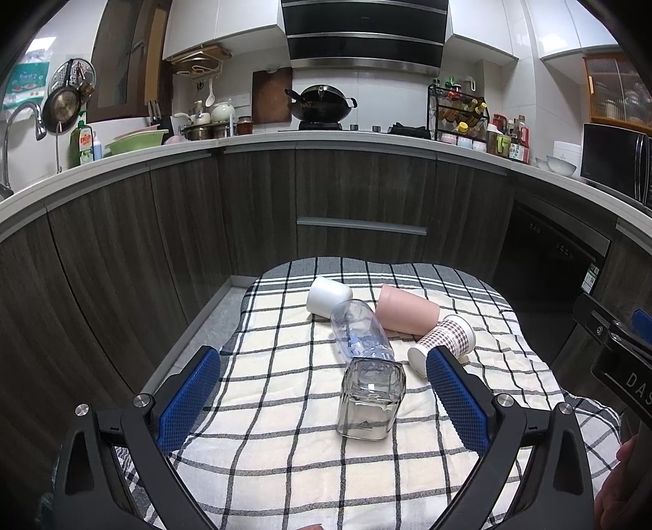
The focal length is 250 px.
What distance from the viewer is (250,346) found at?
385 millimetres

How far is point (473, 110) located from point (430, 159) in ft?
1.976

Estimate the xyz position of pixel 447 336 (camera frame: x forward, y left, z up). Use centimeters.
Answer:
(32.3, -17.9, -8.7)

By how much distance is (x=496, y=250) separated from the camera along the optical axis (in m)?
1.027

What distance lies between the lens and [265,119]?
1.369m

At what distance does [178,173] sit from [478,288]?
104.7 centimetres

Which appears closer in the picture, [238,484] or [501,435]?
[501,435]

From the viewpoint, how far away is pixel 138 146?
2.597ft

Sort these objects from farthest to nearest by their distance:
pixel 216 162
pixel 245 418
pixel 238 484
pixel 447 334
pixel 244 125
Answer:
pixel 244 125 > pixel 216 162 > pixel 447 334 > pixel 245 418 > pixel 238 484

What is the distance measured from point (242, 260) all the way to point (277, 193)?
1.386ft

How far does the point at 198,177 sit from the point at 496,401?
1.130 m

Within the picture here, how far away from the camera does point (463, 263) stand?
1.102 m

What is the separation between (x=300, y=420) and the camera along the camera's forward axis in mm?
273

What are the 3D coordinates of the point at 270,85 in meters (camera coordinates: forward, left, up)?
(1.240, 0.334, 1.225)

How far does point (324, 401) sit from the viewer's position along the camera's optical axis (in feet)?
0.987

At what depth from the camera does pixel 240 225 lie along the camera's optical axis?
1.186 metres

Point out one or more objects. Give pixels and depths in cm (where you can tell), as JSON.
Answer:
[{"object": "square grey glass", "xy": [371, 401]}, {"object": "checked cloth", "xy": [285, 440], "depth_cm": 24.8}, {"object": "white cup", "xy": [328, 296], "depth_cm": 41.5}, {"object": "clear plastic cup", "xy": [361, 332]}, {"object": "pink cup", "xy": [407, 312], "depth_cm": 38.5}, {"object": "checked paper cup", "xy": [443, 340]}]

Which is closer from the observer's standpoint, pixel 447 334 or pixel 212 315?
pixel 447 334
